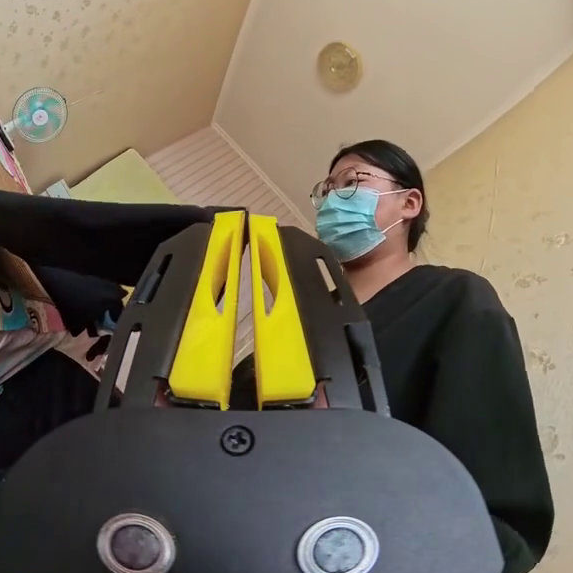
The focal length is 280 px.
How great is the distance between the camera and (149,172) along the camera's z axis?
9.660 ft

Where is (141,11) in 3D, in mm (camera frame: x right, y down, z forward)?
(-1158, -2191, 1332)

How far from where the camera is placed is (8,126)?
1175mm

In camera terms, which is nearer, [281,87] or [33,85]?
[33,85]

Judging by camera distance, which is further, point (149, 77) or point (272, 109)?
point (272, 109)

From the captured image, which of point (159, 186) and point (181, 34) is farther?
point (159, 186)

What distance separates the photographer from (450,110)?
198.4cm

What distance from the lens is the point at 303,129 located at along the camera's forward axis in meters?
3.027

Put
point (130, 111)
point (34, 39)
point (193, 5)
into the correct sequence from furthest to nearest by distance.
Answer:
point (130, 111) → point (193, 5) → point (34, 39)

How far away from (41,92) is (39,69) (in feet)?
0.881

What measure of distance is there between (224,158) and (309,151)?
4.480 feet

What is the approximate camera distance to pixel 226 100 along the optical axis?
331.5cm

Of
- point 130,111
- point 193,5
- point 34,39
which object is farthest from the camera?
point 130,111

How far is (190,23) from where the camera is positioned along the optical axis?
1.811m

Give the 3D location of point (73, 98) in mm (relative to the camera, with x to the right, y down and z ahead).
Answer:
(-1896, -1584, 1631)

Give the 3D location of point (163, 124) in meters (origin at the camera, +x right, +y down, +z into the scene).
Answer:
(-1.587, -2.049, 2.970)

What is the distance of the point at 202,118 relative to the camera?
3493 millimetres

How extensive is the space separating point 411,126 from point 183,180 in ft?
9.573

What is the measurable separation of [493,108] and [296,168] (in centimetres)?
248.9

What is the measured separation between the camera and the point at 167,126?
306.4 centimetres

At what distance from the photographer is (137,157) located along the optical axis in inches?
113.78

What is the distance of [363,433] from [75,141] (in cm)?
330.3

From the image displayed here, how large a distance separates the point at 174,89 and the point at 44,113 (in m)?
1.751
